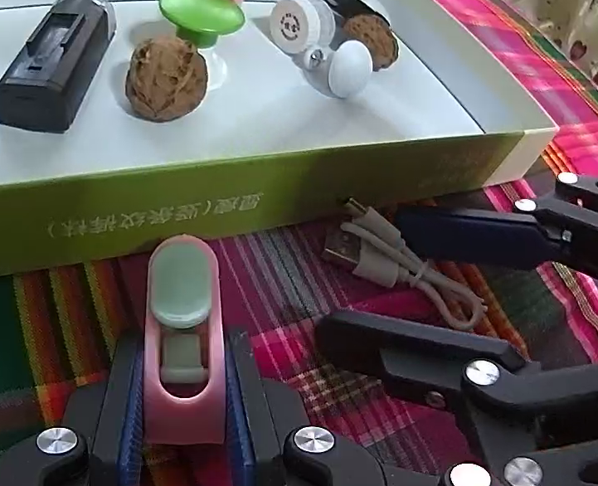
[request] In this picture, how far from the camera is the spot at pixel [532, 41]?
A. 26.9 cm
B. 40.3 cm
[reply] B. 40.3 cm
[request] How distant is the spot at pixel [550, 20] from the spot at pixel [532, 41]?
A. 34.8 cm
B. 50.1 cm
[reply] B. 50.1 cm
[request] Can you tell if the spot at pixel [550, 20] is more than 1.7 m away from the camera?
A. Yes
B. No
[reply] B. No
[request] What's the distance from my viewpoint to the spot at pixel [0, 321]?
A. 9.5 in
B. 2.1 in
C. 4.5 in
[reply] C. 4.5 in
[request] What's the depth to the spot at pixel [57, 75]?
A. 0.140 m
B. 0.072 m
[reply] A. 0.140 m
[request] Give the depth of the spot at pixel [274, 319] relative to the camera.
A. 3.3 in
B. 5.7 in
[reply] B. 5.7 in
